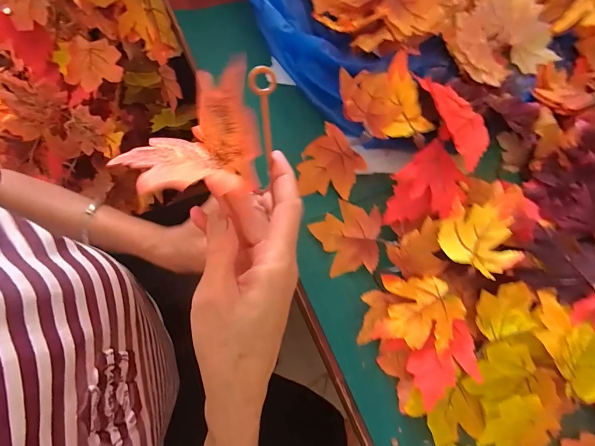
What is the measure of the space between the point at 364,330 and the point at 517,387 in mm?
166

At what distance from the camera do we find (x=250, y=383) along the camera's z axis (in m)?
0.195

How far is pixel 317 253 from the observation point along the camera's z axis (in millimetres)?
384

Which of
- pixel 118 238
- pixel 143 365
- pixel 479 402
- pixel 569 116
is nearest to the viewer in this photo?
pixel 143 365

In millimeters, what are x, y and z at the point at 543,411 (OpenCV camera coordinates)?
(239, 183, 332)

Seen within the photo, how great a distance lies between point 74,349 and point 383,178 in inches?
13.65

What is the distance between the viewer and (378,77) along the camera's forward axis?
389mm

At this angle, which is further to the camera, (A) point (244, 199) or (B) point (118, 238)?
(B) point (118, 238)

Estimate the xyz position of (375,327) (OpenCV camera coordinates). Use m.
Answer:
(0.080, 0.109, 0.350)

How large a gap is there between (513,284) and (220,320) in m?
0.321

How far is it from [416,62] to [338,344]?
384 mm

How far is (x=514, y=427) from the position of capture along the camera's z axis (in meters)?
0.333

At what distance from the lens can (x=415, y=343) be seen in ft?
1.131

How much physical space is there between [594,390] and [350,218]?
0.939ft

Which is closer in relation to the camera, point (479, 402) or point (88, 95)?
point (479, 402)

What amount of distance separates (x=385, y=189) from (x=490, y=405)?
0.252m

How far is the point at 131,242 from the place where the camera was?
1.048 feet

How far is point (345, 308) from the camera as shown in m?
0.371

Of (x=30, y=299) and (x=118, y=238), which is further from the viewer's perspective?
(x=118, y=238)

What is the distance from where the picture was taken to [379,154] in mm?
423

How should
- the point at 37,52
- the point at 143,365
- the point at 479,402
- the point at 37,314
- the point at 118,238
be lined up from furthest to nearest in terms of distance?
the point at 37,52
the point at 479,402
the point at 118,238
the point at 143,365
the point at 37,314

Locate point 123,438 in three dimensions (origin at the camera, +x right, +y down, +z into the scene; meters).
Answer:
(-0.120, 0.148, 0.228)

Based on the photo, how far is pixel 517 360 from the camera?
34.6 cm
